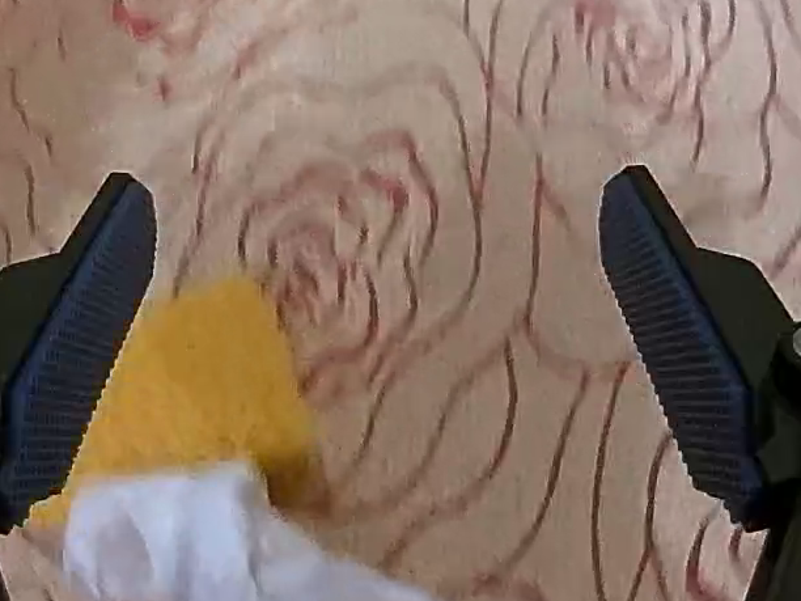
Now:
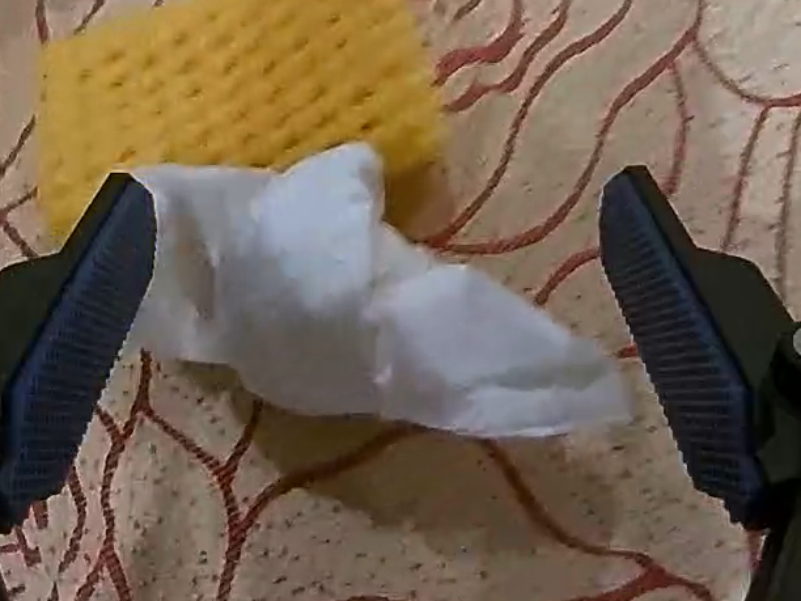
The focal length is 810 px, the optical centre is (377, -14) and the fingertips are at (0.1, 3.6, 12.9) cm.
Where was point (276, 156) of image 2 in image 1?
[180, 464]
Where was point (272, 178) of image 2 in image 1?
[183, 481]
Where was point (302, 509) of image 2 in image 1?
out of view
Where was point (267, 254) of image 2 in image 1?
[174, 547]
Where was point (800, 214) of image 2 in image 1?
[613, 469]
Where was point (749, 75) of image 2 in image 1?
[573, 349]
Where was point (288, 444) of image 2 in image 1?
out of view
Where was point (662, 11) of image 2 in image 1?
[500, 295]
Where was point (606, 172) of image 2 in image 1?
[450, 446]
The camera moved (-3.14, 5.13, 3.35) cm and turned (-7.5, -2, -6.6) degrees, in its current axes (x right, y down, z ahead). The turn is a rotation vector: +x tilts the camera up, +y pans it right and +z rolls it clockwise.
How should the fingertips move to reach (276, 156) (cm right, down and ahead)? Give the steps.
In image 1: (180, 464)
Lens distortion: too large to triangulate
Estimated depth ≈ 13.3 cm
Right of the camera = (x - centre x) * depth / focal length = (276 - 377) * 13.3 / 810 = -1.7 cm
Down from the camera = (y - centre y) * depth / focal length = (156 - (-14)) * 13.3 / 810 = 2.8 cm
Offset = (right, down, depth) - fingertips = (-1.7, 2.8, 13.3) - (0.1, 3.6, 12.9) = (-1.8, -0.8, 0.4) cm
Between the fingers? maybe
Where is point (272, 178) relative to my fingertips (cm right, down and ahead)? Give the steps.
In image 1: (183, 481)
Lens distortion: too large to triangulate
Estimated depth ≈ 12.4 cm
Right of the camera = (x - centre x) * depth / focal length = (272 - 377) * 12.4 / 810 = -1.6 cm
Down from the camera = (y - centre y) * depth / focal length = (178 - (-14)) * 12.4 / 810 = 2.9 cm
Offset = (right, down, depth) - fingertips = (-1.6, 2.9, 12.4) - (0.1, 3.6, 12.9) = (-1.7, -0.7, -0.5) cm
Between the fingers? yes
